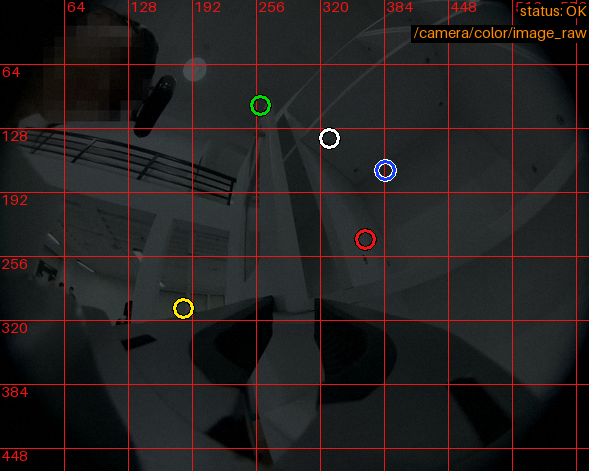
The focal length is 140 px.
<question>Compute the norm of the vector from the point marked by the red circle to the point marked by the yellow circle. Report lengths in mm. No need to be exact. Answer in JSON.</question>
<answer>{"value_mm": 6390}</answer>
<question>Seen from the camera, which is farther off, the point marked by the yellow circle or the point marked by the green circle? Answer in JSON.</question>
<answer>{"value": "point marked by the yellow circle"}</answer>
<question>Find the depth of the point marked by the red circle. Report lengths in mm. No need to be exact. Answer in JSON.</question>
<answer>{"value_mm": 220}</answer>
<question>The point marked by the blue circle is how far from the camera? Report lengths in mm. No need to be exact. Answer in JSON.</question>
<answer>{"value_mm": 341}</answer>
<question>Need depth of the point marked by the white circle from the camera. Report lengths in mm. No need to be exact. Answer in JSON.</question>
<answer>{"value_mm": 275}</answer>
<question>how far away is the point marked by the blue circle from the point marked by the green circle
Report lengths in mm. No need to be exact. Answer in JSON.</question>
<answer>{"value_mm": 3936}</answer>
